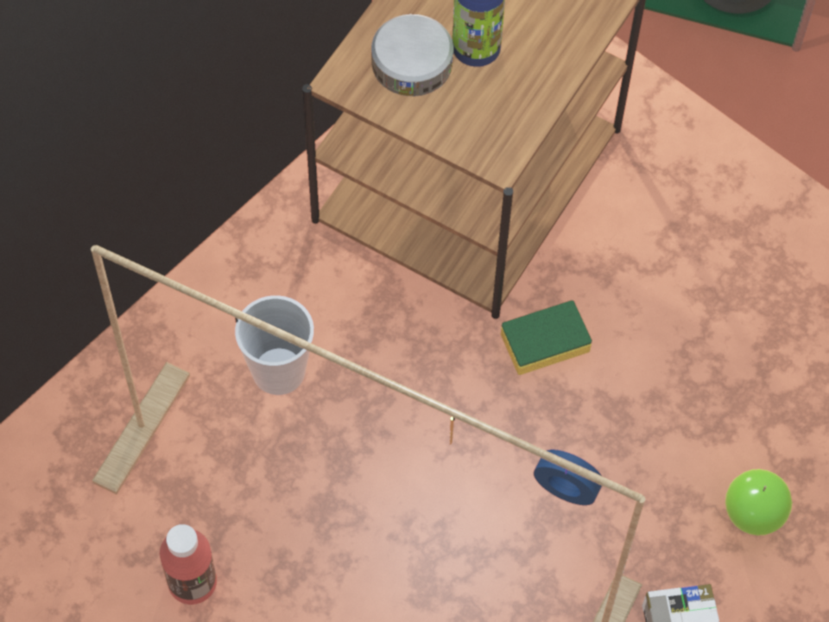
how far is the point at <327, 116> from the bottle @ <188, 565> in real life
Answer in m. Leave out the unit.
1.1
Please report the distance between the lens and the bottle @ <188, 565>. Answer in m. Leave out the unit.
2.0
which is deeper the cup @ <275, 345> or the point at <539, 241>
point at <539, 241>
